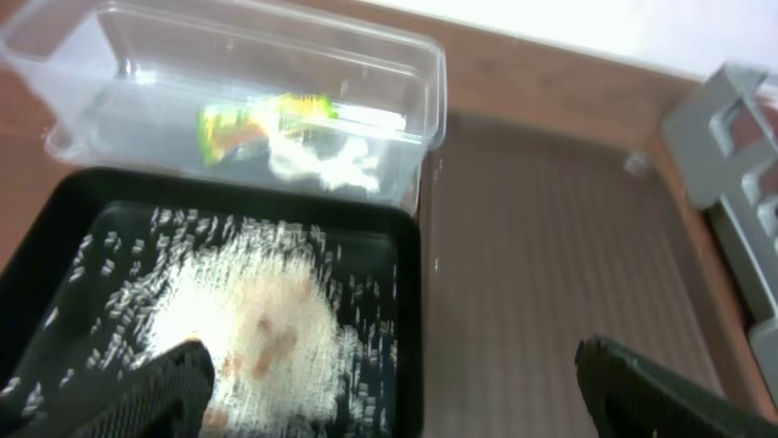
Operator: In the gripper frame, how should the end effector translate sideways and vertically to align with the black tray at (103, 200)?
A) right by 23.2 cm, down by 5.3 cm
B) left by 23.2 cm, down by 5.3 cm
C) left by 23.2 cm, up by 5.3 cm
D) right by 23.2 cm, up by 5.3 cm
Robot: B) left by 23.2 cm, down by 5.3 cm
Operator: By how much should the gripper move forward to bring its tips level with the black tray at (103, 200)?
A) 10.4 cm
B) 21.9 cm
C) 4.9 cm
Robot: B) 21.9 cm
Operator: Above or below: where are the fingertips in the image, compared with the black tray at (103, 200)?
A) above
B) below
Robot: B) below
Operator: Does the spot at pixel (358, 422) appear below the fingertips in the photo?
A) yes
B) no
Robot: A) yes
